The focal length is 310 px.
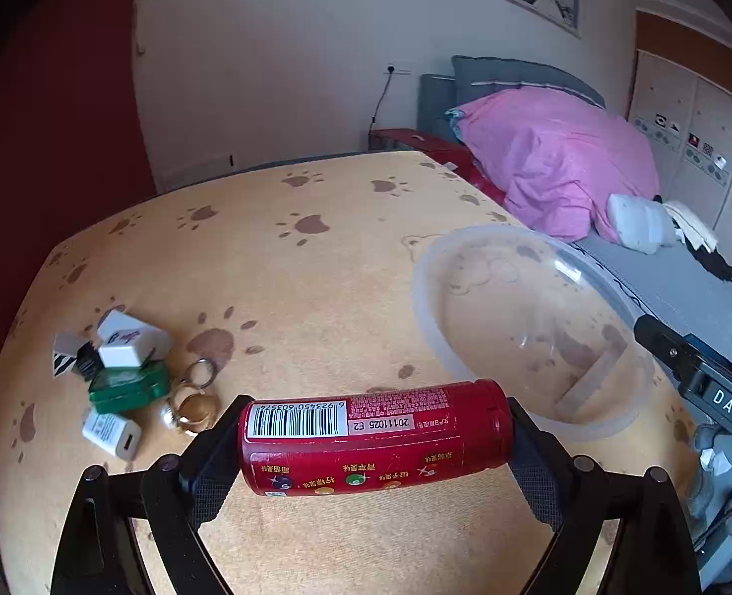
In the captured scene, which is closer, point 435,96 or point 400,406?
point 400,406

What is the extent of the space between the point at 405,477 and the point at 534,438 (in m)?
0.042

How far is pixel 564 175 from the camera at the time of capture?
90.4cm

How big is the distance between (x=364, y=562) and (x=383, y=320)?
0.567ft

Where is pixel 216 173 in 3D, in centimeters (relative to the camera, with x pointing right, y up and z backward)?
(-80.0, 67.3, -141.0)

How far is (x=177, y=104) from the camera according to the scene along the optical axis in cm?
107.4

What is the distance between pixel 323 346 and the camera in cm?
22.0

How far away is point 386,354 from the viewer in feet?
0.708

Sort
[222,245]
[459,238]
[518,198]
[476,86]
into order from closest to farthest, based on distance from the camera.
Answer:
1. [459,238]
2. [222,245]
3. [518,198]
4. [476,86]

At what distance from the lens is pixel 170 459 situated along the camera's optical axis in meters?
0.066

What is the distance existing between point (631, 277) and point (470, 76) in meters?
1.299

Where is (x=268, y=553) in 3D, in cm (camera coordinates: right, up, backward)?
(-5.5, -13.7, -11.6)

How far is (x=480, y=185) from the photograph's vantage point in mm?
1372

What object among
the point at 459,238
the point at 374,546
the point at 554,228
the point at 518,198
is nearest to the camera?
the point at 374,546

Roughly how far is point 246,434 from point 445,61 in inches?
80.85

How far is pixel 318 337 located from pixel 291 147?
1.552 metres

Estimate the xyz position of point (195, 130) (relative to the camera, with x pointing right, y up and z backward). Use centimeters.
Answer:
(-86.9, 85.9, -120.8)

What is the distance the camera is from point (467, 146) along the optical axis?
53.10 inches

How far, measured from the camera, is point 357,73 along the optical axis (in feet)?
4.354

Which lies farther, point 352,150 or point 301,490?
point 352,150

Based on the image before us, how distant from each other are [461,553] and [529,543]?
4.3cm

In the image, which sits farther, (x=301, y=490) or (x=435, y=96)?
(x=435, y=96)

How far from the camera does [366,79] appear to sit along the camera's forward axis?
1363 millimetres
